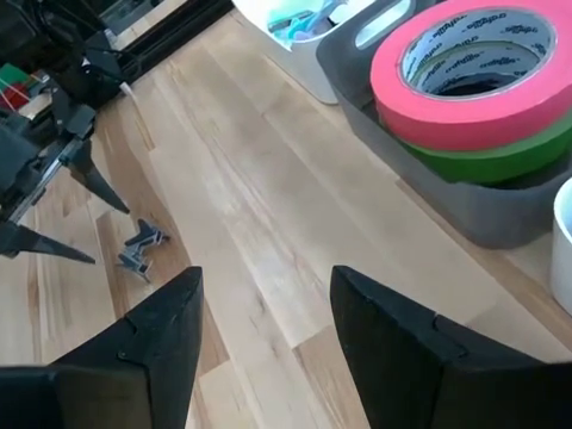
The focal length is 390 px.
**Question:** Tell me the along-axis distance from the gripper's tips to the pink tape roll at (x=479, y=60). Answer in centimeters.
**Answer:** The pink tape roll at (x=479, y=60) is 20.2 centimeters ahead.

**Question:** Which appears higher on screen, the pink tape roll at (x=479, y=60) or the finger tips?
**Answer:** In the image, the pink tape roll at (x=479, y=60) appears higher than the finger tips.

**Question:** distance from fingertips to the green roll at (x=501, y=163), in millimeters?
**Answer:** It's 194 millimeters.

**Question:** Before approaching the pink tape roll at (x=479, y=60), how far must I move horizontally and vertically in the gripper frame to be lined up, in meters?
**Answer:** The in-plane displacement from the gripper axis to the pink tape roll at (x=479, y=60) amounts to 0.165 meters to the right and 0.064 meters up.

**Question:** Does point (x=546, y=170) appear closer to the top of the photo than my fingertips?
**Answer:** Yes.

